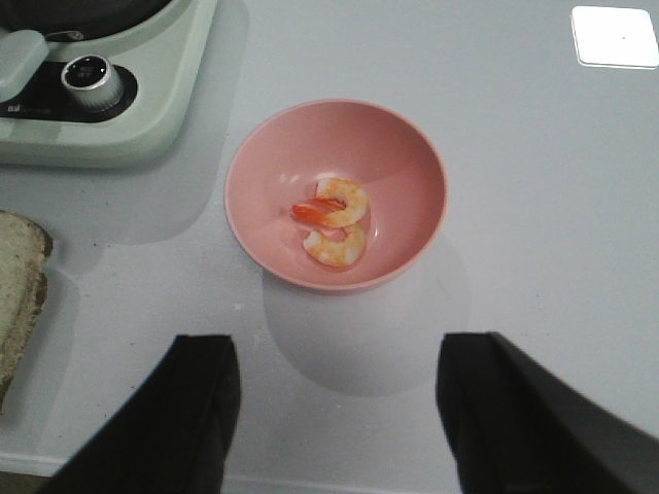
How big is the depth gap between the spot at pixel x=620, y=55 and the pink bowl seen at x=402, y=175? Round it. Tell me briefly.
The spot at pixel x=620, y=55 is 8 cm farther back.
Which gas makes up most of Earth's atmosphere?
Nitrogen makes up most of Earth's atmosphere.
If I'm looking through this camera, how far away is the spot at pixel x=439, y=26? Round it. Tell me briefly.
That's 45 cm.
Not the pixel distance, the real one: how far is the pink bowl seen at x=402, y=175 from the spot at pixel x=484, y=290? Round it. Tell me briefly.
About 9 cm.
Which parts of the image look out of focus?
The dark gripper fingers at the bottom
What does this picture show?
A bowl with shrimp in it sits on a pale tabletop, with part of an appliance and some bread at the left and dark gripper fingers at the bottom.
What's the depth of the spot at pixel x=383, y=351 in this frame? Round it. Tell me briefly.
Around 32 cm.
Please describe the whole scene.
A pink bowl holding a few pieces of shrimp rests on a smooth, light tabletop. On the left are part of a pale green appliance with a silver knob and what looks like a slice of bread, and a small white square with a dark border is at the top right. Two blurry dark gripper fingers reach in from the bottom edge.
